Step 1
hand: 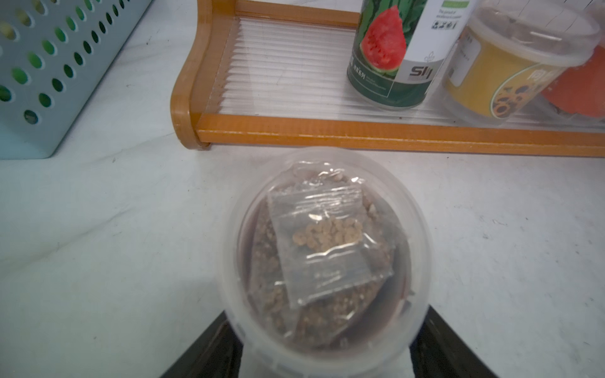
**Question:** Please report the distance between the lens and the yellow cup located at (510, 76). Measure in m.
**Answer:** 0.140

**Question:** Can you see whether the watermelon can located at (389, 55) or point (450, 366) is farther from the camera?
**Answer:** watermelon can located at (389, 55)

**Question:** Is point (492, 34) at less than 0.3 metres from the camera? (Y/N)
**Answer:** Y.

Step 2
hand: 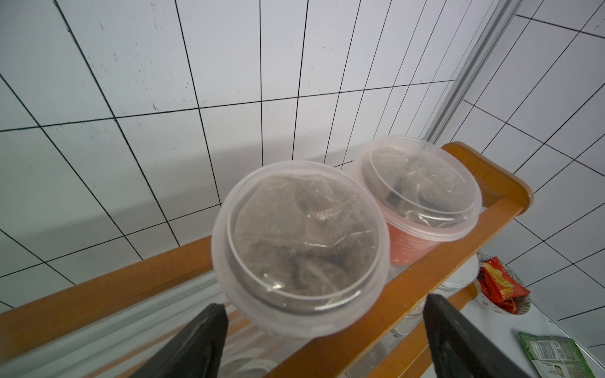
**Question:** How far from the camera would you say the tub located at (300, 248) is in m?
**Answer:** 0.087

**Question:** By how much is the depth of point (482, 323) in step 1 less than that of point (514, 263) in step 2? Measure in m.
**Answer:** 0.405

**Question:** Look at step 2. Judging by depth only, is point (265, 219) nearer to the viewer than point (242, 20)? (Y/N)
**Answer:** Y.

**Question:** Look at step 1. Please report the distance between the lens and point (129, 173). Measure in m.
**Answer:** 0.135

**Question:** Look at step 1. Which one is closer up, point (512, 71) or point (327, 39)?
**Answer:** point (512, 71)

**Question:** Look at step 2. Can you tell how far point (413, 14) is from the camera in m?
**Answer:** 0.329

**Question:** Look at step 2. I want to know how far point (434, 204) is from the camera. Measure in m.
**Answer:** 0.116

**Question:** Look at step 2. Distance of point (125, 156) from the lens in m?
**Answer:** 0.237

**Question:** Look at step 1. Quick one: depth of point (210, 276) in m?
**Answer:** 0.111

